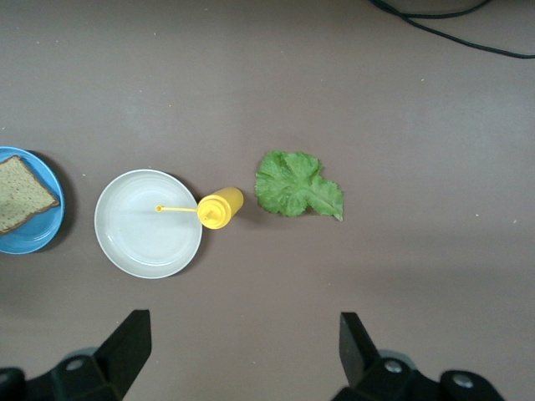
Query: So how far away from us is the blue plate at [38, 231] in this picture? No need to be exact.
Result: 24in.
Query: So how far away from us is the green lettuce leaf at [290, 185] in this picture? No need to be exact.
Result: 22in.
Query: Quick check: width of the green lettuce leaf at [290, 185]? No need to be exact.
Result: 6in.
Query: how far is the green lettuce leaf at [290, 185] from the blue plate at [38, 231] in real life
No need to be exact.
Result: 19in.
